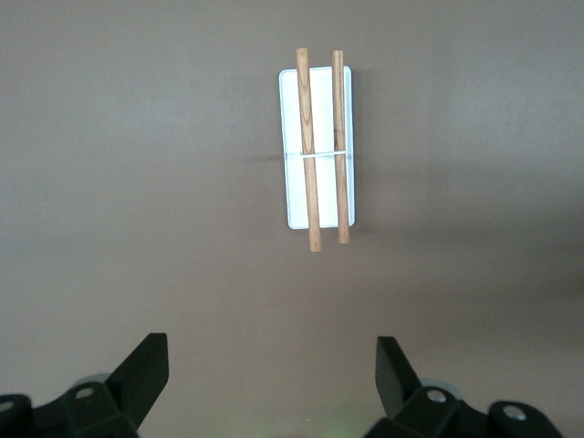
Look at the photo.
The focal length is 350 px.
How far into the scene is pixel (418, 106), counting from the camera?
About 53.1 cm.
what depth is pixel (485, 259) at
About 58.0 cm.
Looking at this photo, what's the depth of pixel (326, 148)?
About 52.1 cm.
depth from camera for pixel (422, 354)
About 62.3 cm.
Checking: how far is pixel (498, 22) from my camera right now?
About 50.2 cm.
camera to pixel (440, 77) distance pls
About 52.0 cm.
